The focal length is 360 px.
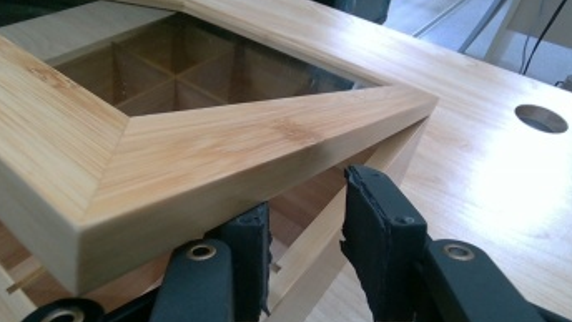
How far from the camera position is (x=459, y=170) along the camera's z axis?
307 millimetres

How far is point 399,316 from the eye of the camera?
79mm

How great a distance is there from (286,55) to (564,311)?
0.809ft

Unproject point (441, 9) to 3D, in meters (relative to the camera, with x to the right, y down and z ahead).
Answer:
(1.020, -0.999, 2.415)

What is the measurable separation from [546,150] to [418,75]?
151 mm

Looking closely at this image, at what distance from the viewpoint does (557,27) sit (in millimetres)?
1306

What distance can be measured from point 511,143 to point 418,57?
16.9cm

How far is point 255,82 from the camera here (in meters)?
0.29

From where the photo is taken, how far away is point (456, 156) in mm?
320

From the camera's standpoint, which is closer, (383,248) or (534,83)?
(383,248)

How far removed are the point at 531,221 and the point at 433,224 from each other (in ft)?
0.25

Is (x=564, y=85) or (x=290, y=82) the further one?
(x=564, y=85)

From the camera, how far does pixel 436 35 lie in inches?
82.75

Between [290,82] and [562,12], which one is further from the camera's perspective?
[562,12]

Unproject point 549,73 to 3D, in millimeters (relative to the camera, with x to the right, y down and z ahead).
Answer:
(1298, -429, 1809)

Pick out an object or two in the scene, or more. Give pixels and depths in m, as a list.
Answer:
- pale wooden table [511, 180]: 0.303 m

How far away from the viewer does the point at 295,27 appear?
0.49 meters

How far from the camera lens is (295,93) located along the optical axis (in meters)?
0.28
